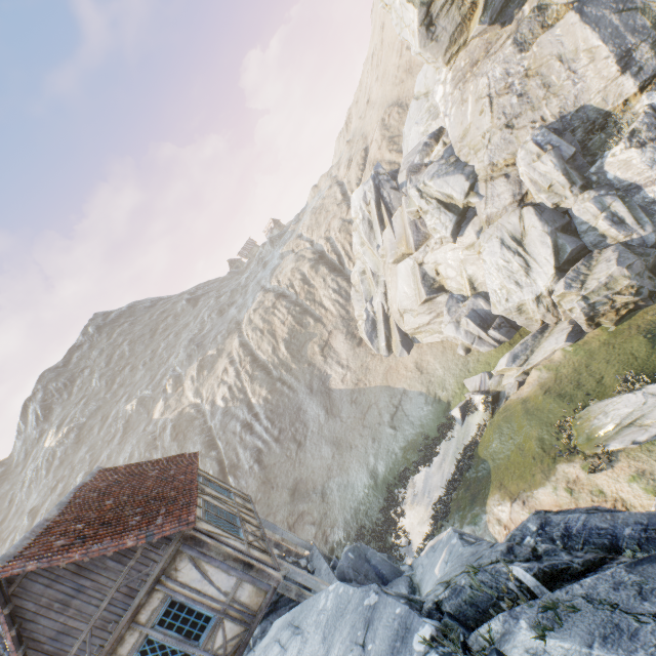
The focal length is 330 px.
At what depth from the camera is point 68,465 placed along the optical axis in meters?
62.2

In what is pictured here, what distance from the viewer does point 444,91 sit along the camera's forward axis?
23.5m

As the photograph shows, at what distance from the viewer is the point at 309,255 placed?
48.7 meters

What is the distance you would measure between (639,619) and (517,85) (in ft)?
78.1

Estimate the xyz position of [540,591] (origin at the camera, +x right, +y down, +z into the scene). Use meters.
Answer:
(3.08, 3.82, 4.74)

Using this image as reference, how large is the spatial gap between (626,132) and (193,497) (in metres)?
22.9

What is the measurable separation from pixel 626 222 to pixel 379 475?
20.3 m

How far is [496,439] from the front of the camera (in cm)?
1666

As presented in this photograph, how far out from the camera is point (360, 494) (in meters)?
23.9

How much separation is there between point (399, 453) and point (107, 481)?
57.9 feet

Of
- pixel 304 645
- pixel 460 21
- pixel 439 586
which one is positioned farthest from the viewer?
pixel 460 21

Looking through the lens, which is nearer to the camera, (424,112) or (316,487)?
(316,487)

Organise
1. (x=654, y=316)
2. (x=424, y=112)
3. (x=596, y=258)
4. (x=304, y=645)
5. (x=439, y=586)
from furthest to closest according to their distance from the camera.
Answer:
(x=424, y=112), (x=596, y=258), (x=654, y=316), (x=304, y=645), (x=439, y=586)

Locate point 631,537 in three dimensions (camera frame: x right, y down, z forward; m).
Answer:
(5.75, 3.97, 6.21)

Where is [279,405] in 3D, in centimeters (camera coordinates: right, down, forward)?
(-540, 858, 3638)

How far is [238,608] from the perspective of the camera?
28.0 ft

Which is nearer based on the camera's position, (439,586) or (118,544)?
(439,586)

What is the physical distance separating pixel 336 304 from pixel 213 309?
43117 millimetres

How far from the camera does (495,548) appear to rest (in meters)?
5.83

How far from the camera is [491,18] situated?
61.3 feet

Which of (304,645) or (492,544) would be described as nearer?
(492,544)

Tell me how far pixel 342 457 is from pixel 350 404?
4844 mm

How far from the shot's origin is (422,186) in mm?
23891
